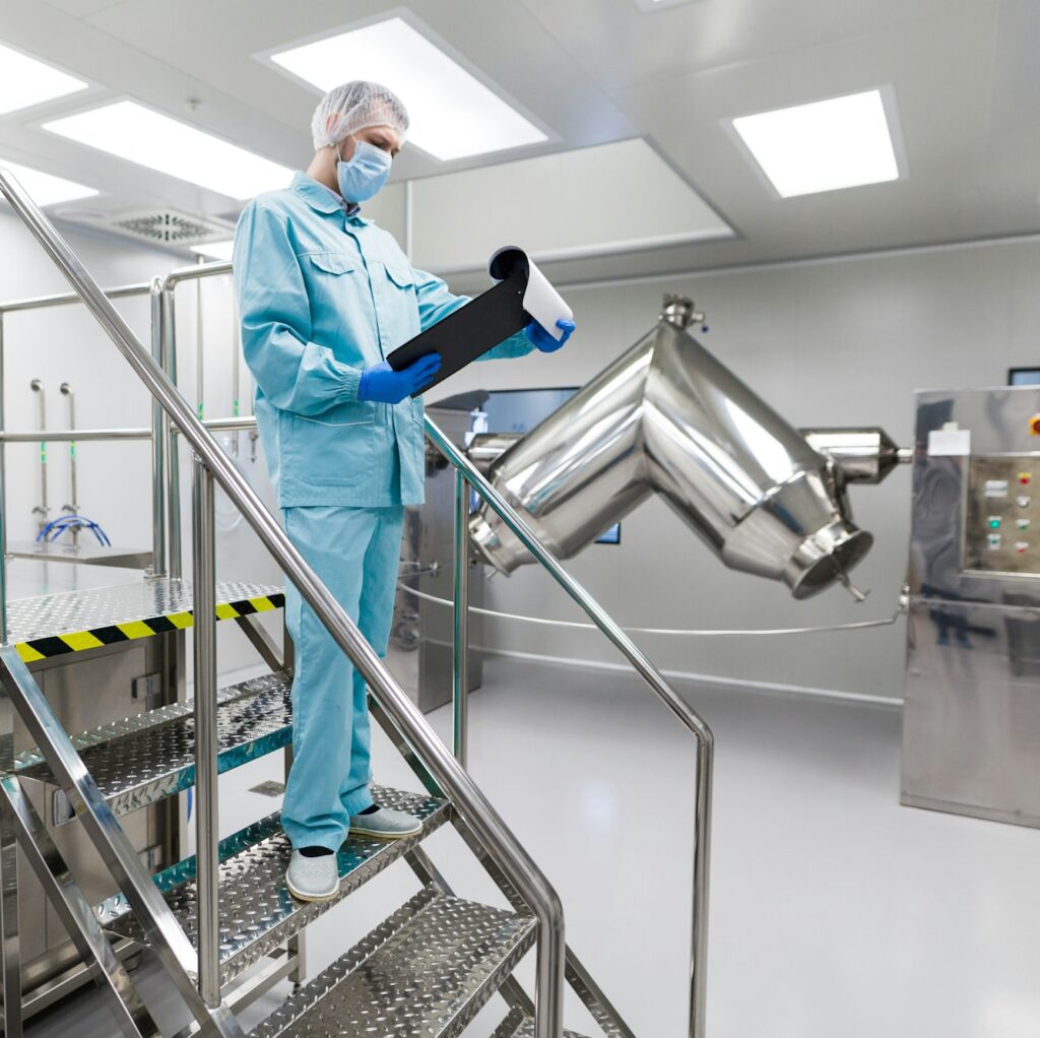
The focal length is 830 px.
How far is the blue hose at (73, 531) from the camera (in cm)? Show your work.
Opposite edges: (37, 536), (110, 541)
Actual size ≈ 34.9 cm
Apparent size = √((110 − 37)² + (541 − 536)²) = 73 px
Depth = focal length × actual size ÷ apparent size = 830 × 34.9 ÷ 73 = 396.8 cm
